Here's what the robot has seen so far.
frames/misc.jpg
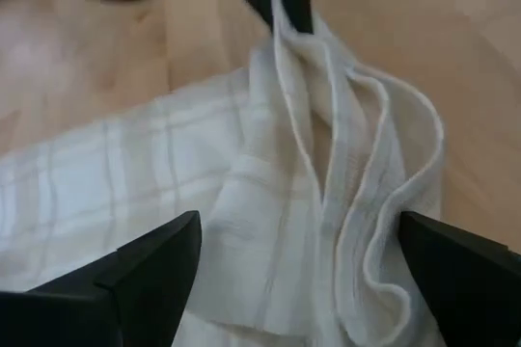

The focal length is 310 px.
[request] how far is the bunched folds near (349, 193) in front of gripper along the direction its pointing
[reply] The approach-axis offset between the TCP and the bunched folds near (349, 193) is 1.7 centimetres.
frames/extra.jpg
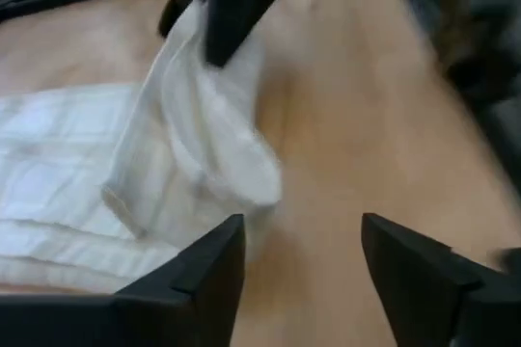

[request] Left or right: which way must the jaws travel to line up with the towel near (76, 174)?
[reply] To grasp the towel near (76, 174), the jaws have to slide left.
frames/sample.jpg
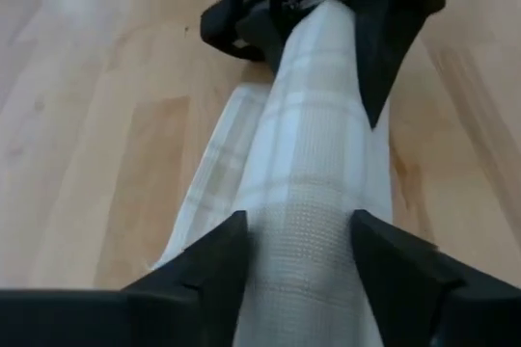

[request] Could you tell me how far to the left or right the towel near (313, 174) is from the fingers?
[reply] In the left-right direction, the towel near (313, 174) is displaced from the claw by 0.5 centimetres right.
